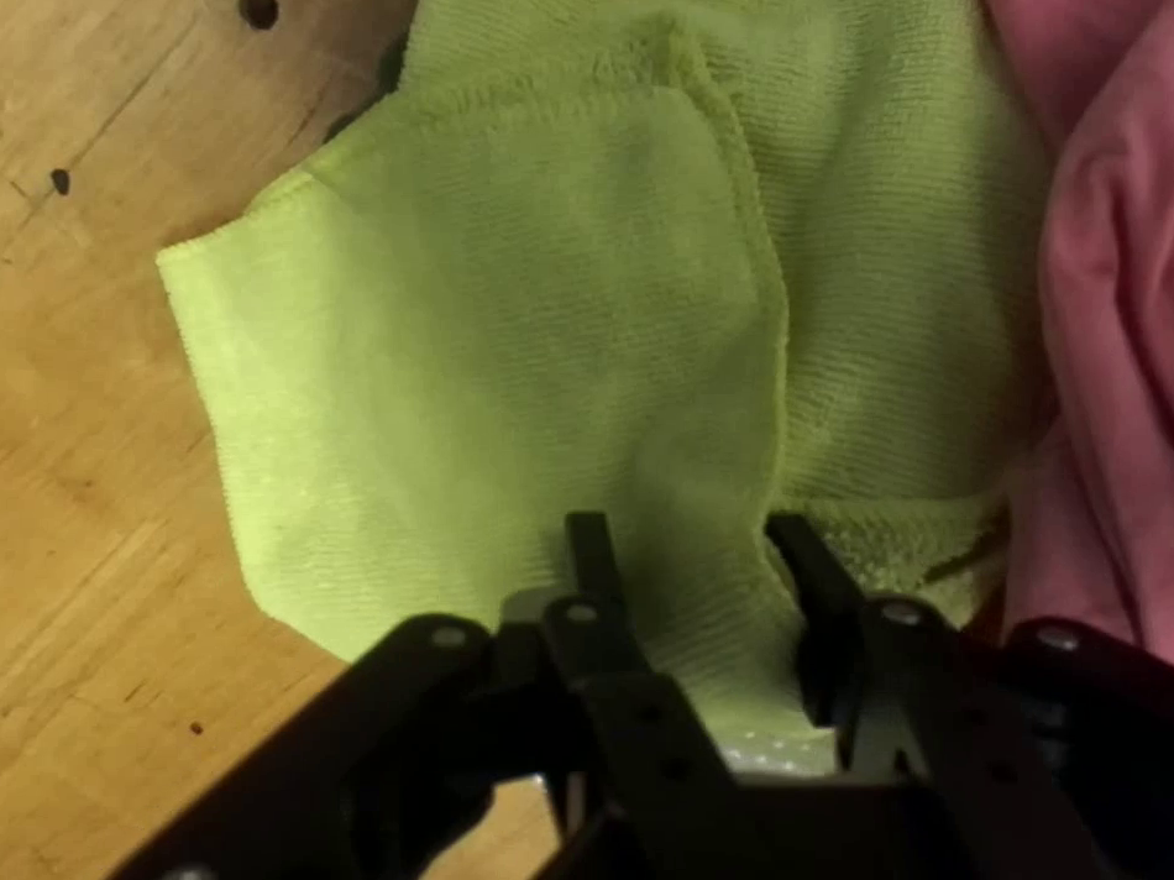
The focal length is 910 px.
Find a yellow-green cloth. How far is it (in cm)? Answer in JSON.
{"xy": [630, 288], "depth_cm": 18.1}
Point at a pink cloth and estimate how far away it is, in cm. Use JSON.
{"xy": [1163, 492], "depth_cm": 14.9}
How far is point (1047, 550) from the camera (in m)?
0.159
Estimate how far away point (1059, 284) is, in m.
0.156
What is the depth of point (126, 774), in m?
0.323
